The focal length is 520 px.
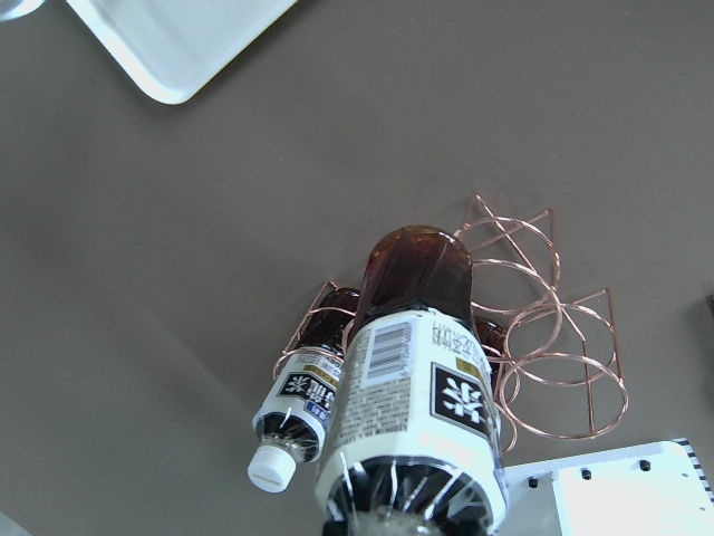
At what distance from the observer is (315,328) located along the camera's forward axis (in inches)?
18.85

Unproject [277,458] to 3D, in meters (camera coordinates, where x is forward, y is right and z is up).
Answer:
(0.381, -0.060, -0.142)

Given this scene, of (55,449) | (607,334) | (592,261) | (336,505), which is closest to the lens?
(336,505)

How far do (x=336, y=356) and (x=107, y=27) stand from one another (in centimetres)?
33.5

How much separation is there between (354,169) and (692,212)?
10.54 inches

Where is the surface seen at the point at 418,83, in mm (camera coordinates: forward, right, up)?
(392, 46, 139)

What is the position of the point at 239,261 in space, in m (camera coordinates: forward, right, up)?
(0.538, -0.124, 0.005)

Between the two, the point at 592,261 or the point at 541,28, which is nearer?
the point at 541,28

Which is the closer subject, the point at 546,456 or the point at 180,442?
the point at 546,456

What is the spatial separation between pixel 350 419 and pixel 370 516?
1.43 inches

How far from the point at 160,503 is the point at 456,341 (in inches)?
34.25

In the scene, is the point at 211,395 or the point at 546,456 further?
the point at 211,395

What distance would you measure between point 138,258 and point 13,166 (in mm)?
157

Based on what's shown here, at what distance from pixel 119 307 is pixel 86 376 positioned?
0.581 ft

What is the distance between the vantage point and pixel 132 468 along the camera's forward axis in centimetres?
84.8

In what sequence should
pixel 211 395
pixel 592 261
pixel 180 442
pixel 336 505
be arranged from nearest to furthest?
pixel 336 505, pixel 592 261, pixel 211 395, pixel 180 442

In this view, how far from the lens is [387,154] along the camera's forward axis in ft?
1.412

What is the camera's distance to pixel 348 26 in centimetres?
38.2

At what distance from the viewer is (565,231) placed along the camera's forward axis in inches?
16.86

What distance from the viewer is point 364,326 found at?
0.769ft

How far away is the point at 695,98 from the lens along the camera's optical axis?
350 millimetres

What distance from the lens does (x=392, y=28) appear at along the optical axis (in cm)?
37.5

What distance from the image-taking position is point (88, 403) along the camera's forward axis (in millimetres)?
771
